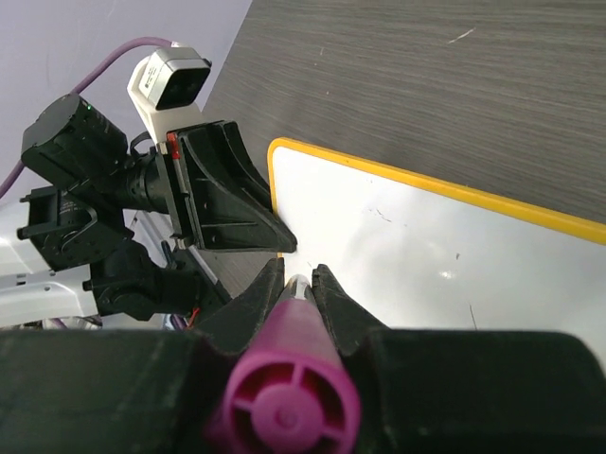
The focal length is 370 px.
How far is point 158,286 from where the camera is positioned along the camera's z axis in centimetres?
45.9

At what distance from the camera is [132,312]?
1.443 ft

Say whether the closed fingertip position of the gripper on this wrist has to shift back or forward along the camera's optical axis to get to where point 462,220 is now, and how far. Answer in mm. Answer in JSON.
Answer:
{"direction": "forward", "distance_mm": 19}

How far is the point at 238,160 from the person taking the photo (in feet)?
1.021

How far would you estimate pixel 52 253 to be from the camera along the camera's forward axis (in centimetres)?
34.0

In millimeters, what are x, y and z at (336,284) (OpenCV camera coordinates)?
(10, 18, 118)

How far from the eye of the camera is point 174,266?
570 mm

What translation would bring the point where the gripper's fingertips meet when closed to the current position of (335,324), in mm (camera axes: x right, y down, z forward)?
(10, 4, -66)

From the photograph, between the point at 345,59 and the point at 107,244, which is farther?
the point at 345,59

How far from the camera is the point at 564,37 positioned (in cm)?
27.7

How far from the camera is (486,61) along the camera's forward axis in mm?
316

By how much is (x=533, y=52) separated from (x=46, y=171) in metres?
0.403

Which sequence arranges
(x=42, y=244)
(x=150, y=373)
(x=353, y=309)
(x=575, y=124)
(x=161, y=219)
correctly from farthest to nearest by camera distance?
1. (x=161, y=219)
2. (x=42, y=244)
3. (x=575, y=124)
4. (x=353, y=309)
5. (x=150, y=373)

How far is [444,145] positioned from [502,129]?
0.047 meters

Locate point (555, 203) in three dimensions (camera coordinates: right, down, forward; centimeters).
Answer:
(17.7, -1.6, 25.8)

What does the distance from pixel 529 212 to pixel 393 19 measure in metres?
0.334

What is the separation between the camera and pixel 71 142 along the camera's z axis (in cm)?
28.4

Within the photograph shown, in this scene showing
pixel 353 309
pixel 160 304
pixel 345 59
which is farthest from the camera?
pixel 160 304

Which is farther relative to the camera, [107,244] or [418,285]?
[107,244]

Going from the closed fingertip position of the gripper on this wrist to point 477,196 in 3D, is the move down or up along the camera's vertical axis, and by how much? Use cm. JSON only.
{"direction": "up", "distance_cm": 3.1}

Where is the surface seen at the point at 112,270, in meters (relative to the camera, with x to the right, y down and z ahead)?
(-0.220, 0.050, 0.421)

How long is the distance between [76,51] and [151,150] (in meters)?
0.375

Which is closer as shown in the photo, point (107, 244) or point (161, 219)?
point (107, 244)

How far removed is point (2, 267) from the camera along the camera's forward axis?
0.334 metres

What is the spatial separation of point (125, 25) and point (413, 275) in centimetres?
61.1

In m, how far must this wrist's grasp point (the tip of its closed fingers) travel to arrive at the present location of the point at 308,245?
0.128

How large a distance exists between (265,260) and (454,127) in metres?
0.256
